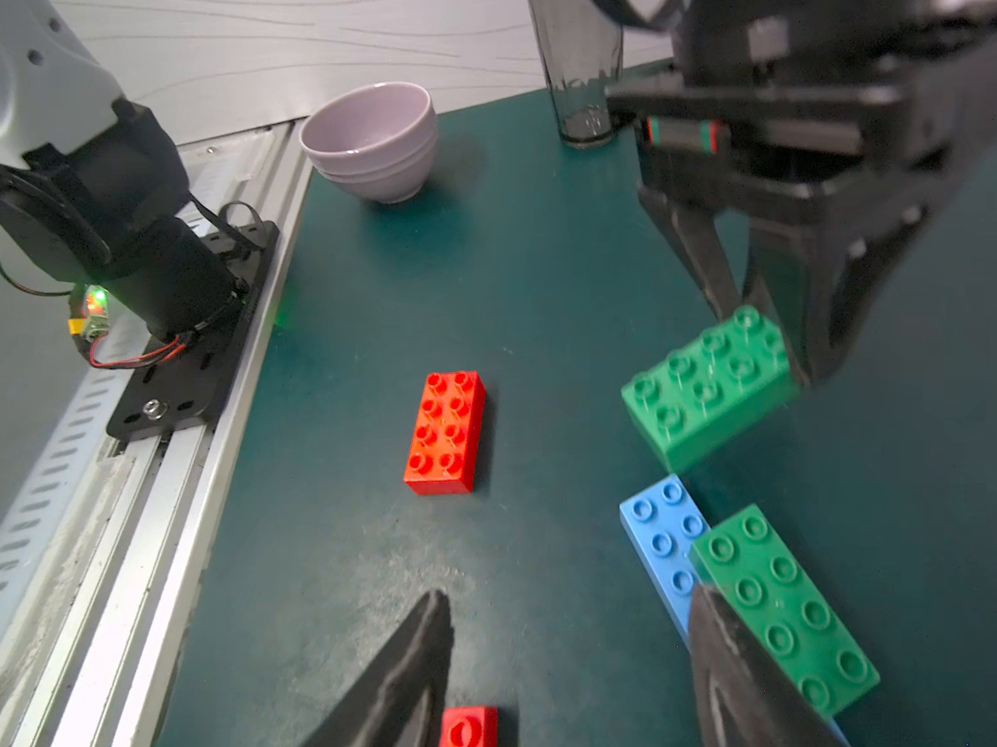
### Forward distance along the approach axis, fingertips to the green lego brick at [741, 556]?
0.066 m

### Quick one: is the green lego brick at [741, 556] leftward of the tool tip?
no

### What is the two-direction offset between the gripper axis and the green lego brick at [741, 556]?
right: 0.076 m / down: 0.056 m

